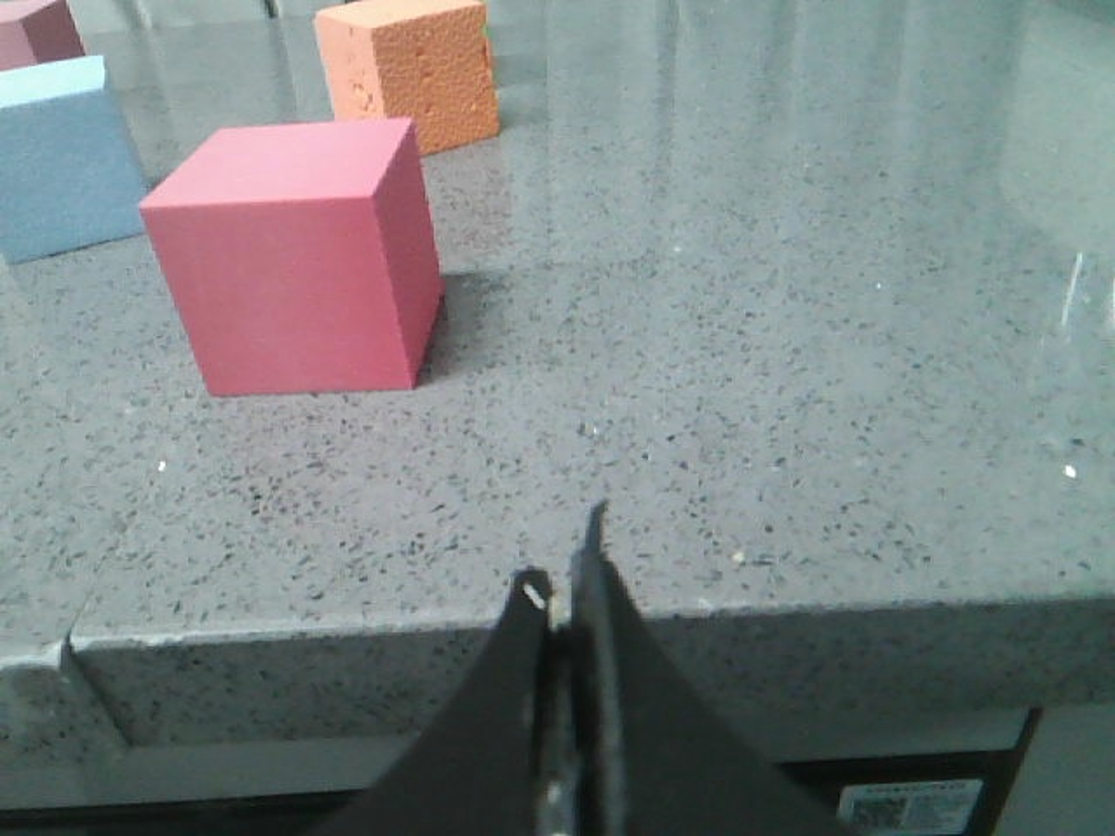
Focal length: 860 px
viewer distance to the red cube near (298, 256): 23 centimeters
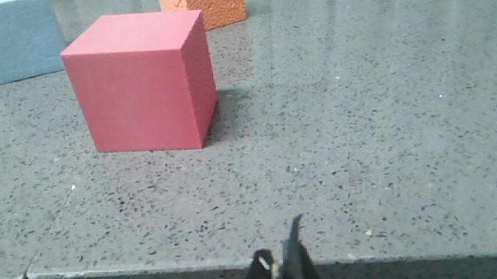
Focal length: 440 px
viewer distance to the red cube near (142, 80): 22 centimeters
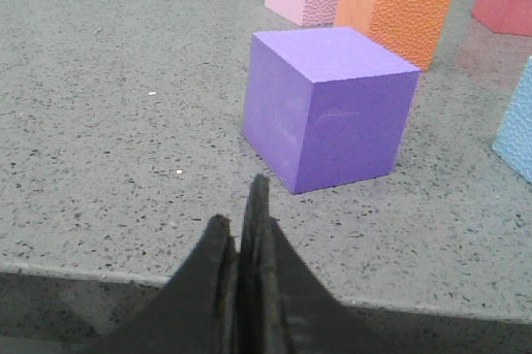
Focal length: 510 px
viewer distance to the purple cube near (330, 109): 22 centimeters
